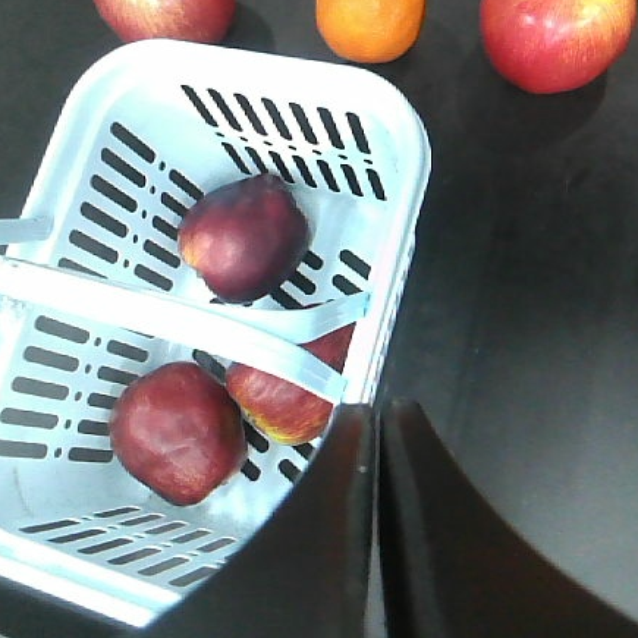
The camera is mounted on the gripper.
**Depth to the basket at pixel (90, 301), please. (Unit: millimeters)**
Somewhere near 248 millimeters.

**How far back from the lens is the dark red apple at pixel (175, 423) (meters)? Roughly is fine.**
Maybe 0.42 meters.

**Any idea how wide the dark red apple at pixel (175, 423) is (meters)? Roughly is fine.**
0.07 meters or so.

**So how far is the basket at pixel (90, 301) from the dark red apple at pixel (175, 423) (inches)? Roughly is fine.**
Straight line: 8 inches.

